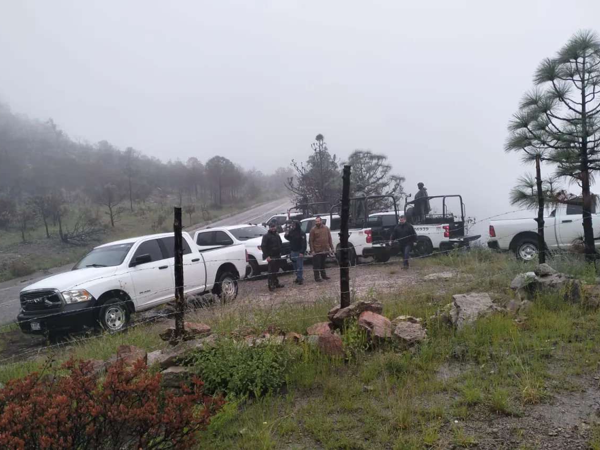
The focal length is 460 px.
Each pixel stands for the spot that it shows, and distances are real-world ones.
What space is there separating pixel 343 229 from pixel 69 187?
46141 millimetres

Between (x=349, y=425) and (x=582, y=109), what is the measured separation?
308 inches

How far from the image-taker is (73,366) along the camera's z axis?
326 cm

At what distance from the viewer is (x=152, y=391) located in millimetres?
2898

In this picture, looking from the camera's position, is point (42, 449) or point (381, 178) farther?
point (381, 178)

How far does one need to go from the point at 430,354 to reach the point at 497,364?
62 centimetres

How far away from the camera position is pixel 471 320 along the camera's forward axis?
18.1 ft

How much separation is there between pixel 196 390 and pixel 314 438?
102 centimetres

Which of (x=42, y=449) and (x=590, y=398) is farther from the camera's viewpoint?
(x=590, y=398)

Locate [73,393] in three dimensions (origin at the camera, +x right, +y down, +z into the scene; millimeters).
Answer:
(-1392, 1038, 2802)

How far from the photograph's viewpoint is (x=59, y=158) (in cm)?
5665

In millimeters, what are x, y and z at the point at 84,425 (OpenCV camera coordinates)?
(-1244, 1159, 2630)

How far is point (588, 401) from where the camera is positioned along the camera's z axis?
386cm

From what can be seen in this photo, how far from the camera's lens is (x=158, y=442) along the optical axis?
9.13ft

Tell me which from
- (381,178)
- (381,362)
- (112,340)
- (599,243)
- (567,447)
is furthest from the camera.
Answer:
(381,178)

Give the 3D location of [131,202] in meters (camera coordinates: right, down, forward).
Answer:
(-13.98, -1.84, 37.98)

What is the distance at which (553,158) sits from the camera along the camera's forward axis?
28.1 ft

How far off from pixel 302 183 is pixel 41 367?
24573mm

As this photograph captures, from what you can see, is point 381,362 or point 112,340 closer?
point 381,362

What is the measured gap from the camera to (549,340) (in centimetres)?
520

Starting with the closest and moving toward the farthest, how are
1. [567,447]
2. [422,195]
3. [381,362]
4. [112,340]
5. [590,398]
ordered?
[567,447]
[590,398]
[381,362]
[112,340]
[422,195]

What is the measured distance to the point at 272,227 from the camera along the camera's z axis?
37.5 ft

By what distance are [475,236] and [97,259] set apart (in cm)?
1173
